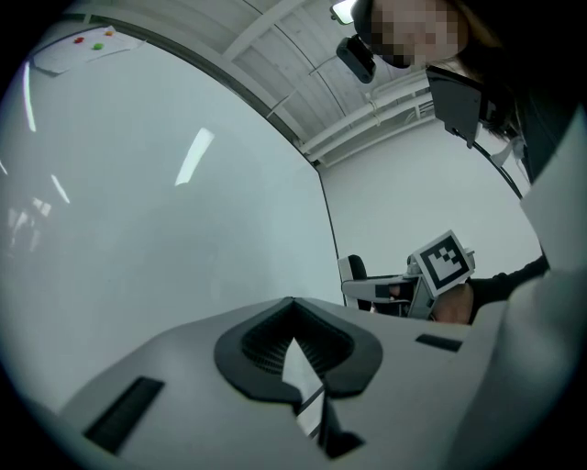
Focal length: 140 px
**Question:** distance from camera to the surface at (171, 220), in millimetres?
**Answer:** 149

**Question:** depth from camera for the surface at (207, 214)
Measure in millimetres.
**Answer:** 196

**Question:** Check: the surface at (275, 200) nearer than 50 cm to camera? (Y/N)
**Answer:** Y

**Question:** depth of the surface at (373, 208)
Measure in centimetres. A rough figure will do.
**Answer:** 130

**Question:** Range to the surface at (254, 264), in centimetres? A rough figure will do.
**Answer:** 24

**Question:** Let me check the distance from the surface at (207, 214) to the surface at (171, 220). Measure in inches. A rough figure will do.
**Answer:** 2

